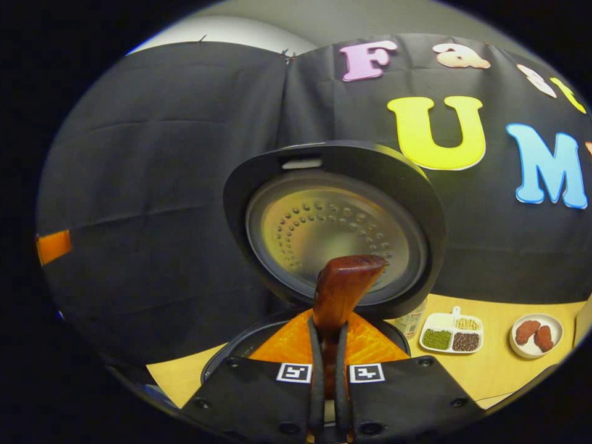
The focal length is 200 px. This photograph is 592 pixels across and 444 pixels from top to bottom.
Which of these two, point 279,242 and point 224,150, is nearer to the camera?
point 279,242

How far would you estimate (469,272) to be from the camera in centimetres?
46.5

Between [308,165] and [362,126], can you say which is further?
[362,126]

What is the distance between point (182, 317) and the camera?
608 mm

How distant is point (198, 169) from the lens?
794mm

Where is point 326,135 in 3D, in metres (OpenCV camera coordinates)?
(0.114, -0.407, 0.754)

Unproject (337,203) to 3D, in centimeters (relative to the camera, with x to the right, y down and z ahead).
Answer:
(3.5, -1.8, 16.5)

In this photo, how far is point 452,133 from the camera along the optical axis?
1.446ft

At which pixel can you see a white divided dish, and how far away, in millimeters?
(451, 335), 282 millimeters

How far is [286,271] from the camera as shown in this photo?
25.4 cm

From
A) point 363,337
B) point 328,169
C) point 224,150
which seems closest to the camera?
point 363,337

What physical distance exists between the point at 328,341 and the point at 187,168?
0.898 meters

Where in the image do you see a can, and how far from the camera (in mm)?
[412,322], 321 mm

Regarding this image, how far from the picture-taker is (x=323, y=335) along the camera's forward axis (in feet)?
0.342

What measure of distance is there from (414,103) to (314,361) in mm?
802

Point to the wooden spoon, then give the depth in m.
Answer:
(341, 290), 0.093 m

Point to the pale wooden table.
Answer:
(488, 370)

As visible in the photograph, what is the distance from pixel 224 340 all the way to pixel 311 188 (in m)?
0.879

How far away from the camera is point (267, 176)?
6.56 inches

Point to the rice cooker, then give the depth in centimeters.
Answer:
(333, 227), 18.8 centimeters

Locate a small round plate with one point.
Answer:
(536, 335)

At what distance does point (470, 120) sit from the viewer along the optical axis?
37.9cm
